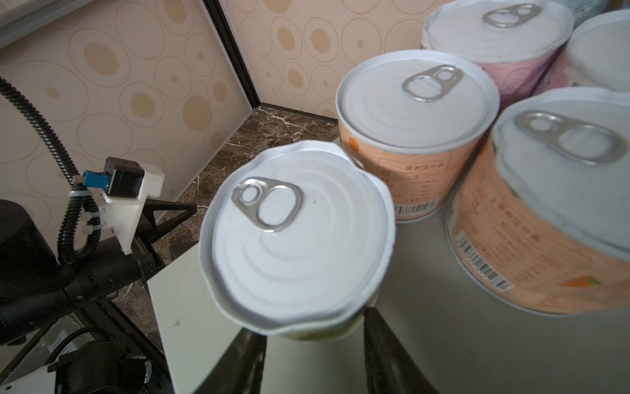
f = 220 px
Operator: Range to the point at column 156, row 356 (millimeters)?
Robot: 453 millimeters
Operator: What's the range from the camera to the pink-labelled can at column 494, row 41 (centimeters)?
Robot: 12.4 centimeters
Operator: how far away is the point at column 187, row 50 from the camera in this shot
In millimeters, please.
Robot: 632 millimeters
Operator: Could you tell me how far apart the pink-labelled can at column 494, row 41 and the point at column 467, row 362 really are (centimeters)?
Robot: 15.8 centimeters
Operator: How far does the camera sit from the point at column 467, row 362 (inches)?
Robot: 4.0 inches
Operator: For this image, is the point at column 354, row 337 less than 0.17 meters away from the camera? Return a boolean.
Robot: True
